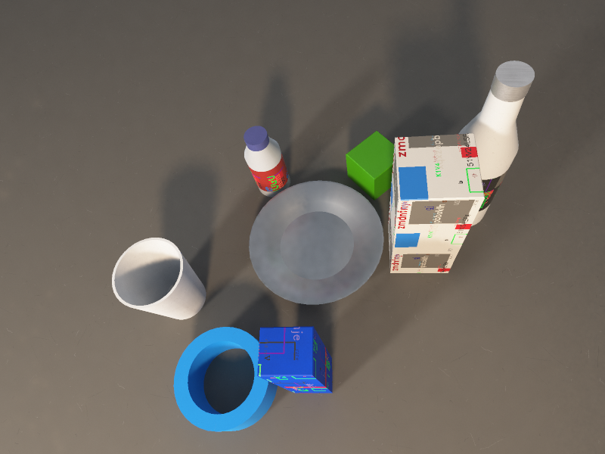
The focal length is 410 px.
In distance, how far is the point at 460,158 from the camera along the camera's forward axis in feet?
1.184

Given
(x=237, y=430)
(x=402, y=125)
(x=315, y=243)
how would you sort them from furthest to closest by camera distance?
(x=402, y=125) → (x=315, y=243) → (x=237, y=430)

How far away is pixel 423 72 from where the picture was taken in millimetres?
657

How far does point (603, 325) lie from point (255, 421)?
0.403 metres

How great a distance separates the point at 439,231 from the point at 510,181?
21.7cm

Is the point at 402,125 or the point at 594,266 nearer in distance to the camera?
the point at 594,266

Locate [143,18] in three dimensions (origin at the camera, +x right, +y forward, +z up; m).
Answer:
(-0.325, 0.833, 0.425)

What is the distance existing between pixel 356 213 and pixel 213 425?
1.003 feet

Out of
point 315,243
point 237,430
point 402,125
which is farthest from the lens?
point 402,125

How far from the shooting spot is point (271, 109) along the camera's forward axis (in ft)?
2.204

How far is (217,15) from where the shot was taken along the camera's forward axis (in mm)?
801

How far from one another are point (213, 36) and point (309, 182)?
1.326 ft

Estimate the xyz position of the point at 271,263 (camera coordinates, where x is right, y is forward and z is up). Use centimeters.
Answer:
(-4.1, 53.8, -4.8)

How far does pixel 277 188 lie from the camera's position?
579 millimetres

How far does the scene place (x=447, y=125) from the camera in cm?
60.5

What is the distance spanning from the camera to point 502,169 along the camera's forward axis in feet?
1.366

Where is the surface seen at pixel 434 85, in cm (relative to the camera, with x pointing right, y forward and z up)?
(20.7, 64.1, 22.2)

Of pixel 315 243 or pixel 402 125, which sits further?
pixel 402 125

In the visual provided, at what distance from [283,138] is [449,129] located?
249 millimetres

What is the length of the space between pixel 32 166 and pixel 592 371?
85.6 centimetres

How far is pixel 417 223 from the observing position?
390mm

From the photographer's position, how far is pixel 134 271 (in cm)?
49.0
